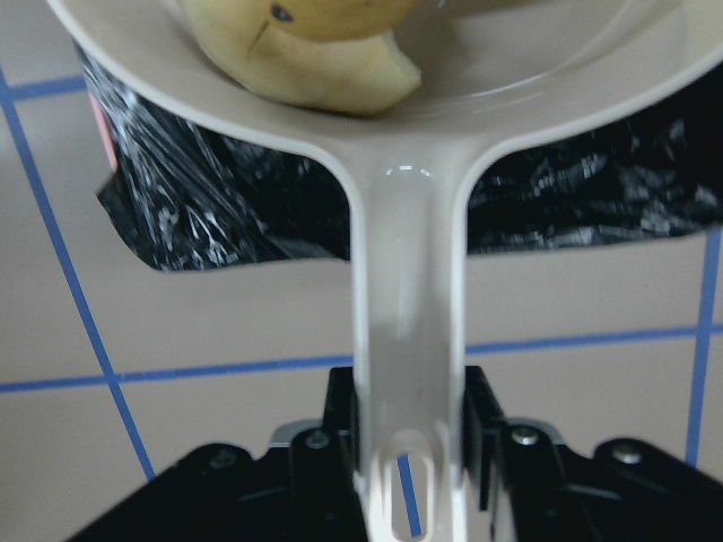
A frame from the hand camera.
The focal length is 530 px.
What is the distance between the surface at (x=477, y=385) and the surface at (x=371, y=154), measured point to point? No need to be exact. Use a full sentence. distance from the surface at (x=477, y=385) to the surface at (x=371, y=154) is roughly 7cm
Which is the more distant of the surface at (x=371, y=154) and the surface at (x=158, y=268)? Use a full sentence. Looking at the surface at (x=371, y=154) and the surface at (x=158, y=268), the one further back is the surface at (x=158, y=268).
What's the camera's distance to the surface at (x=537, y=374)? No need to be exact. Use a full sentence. The distance between the lens and the surface at (x=537, y=374) is 42cm.
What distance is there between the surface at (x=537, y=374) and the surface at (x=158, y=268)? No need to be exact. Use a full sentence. The segment joining the surface at (x=537, y=374) and the surface at (x=158, y=268) has a length of 29cm.
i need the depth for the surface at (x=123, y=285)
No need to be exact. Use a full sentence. Seen from the camera, the surface at (x=123, y=285) lies at a depth of 41cm.
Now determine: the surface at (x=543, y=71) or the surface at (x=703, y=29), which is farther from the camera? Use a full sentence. Between the surface at (x=543, y=71) and the surface at (x=703, y=29), the more distant from the lens is the surface at (x=543, y=71).
